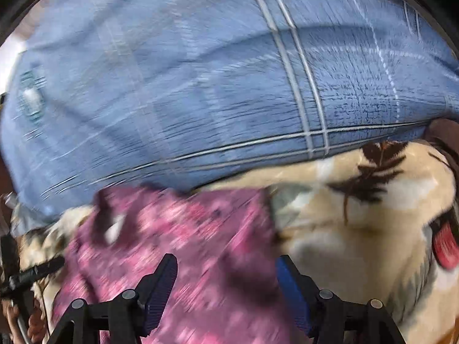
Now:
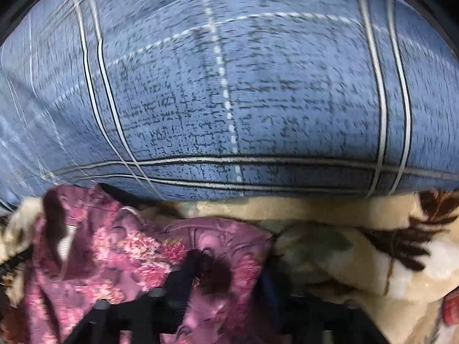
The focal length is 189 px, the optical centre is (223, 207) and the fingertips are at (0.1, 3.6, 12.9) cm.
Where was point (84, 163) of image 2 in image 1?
[129, 167]
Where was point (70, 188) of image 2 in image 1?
[118, 187]
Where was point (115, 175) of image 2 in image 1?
[155, 173]
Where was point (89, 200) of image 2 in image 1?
[134, 193]
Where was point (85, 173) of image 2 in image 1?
[129, 175]
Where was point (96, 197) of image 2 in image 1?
[140, 189]
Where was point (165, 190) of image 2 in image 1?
[192, 175]
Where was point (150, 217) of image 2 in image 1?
[182, 195]
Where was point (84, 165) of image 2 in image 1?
[130, 169]
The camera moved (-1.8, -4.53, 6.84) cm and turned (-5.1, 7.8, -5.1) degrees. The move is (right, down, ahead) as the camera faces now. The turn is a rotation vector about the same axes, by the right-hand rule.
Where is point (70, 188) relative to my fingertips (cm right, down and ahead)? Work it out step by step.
Match in image 1: (118, 187)
Lens distortion: noticeable, but triangulation still works here
Without the rotation = (118, 187) rotated by (5.1, -7.8, 5.1) degrees = (82, 156)
Parallax in y = 156 - 188 = -32 px
Pixels from centre = 156 - 207 = -51 px
Depth = (focal length * move down - pixels from centre * move ahead) / parallax = (189 * (-4.53) - (-51) * 6.84) / (-32) = (-856.17 - (-348.84)) / (-32) = -507.33 / (-32) = 15.9 cm
Right of the camera ≈ -17.2 cm
Down from the camera ≈ -2.2 cm
From the fingertips = (right, down, depth) - fingertips = (-17.2, -2.2, 15.9) - (0.1, 3.6, 12.9) = (-17.3, -5.8, 3.0) cm
Between the fingers? no
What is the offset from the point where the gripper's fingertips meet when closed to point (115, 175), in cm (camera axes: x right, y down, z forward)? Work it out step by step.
Match in image 1: (155, 173)
Lens distortion: noticeable, but triangulation still works here
Without the rotation = (155, 173) rotated by (5.1, -7.8, 5.1) degrees = (127, 145)
Parallax in y = 145 - 175 = -30 px
Pixels from centre = 145 - 207 = -62 px
Depth = (focal length * move down - pixels from centre * move ahead) / parallax = (189 * (-4.53) - (-62) * 6.84) / (-30) = (-856.17 - (-424.08)) / (-30) = -432.09 / (-30) = 14.4 cm
Right of the camera ≈ -9.4 cm
Down from the camera ≈ -2.8 cm
From the fingertips = (right, down, depth) - fingertips = (-9.4, -2.8, 14.4) - (0.1, 3.6, 12.9) = (-9.5, -6.4, 1.5) cm
Between the fingers? no
